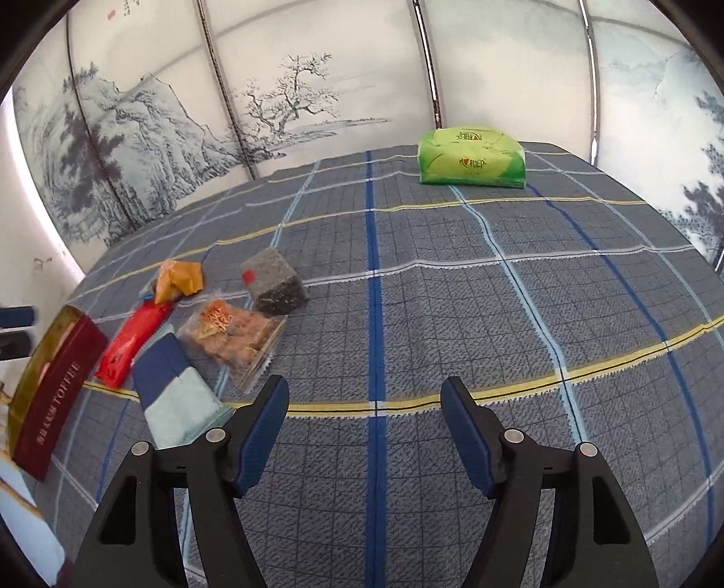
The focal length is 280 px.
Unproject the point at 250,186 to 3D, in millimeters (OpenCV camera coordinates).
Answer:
(-234, -252, 510)

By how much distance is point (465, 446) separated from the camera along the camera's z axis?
7.9 cm

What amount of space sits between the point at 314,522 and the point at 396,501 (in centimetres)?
3.9

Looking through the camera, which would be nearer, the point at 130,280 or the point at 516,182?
the point at 516,182

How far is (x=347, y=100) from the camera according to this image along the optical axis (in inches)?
20.49

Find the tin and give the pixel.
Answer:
(54, 389)

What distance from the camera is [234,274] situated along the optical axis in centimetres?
26.0

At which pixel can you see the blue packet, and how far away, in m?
(147, 296), 0.249 m

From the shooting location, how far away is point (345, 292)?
0.205 meters

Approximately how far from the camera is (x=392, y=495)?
103 mm

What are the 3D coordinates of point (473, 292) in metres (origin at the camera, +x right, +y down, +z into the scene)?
(0.076, -0.010, 0.179)

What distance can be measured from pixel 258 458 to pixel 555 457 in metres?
0.093

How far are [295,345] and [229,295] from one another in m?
0.104

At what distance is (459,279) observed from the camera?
0.629ft

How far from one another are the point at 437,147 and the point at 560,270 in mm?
209

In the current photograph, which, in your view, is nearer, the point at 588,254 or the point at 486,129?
the point at 588,254

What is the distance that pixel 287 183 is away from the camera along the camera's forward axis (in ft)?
1.463

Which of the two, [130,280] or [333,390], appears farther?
[130,280]

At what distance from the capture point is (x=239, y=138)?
0.581m

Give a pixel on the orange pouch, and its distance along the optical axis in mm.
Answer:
(179, 280), 238 mm
